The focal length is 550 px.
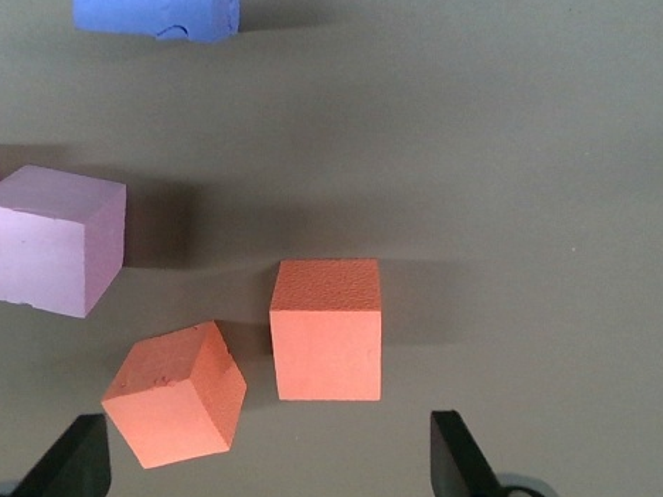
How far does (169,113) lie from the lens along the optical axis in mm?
304

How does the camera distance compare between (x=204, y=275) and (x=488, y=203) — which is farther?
(x=204, y=275)

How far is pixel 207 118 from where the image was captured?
11.99 inches

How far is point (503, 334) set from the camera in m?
0.365

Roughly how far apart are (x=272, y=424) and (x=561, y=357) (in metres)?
0.207

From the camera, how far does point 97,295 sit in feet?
1.017

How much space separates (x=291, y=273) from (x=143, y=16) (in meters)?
0.164

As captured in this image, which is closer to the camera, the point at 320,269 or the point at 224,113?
the point at 224,113

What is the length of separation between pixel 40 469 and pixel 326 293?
20.0cm

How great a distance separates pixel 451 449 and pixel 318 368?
18.3 cm

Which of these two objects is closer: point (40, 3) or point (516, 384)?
point (40, 3)

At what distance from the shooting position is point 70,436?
0.431 ft

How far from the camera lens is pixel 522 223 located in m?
0.328

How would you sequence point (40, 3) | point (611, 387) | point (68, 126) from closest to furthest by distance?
1. point (40, 3)
2. point (68, 126)
3. point (611, 387)

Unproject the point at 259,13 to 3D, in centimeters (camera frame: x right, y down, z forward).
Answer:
(-3.7, -12.3, 27.8)

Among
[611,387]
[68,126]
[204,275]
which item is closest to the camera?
[68,126]

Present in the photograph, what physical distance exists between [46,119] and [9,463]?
11.78 inches

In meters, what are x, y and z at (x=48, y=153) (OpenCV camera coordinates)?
(-0.169, -0.057, 0.317)

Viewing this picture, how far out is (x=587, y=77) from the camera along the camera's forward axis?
11.37 inches

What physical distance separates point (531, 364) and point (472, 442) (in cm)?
26.4

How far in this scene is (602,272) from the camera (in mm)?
342

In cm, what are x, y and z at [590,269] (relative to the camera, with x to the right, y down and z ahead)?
(15.7, 1.3, 34.1)

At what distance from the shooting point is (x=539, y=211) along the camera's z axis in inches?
12.77
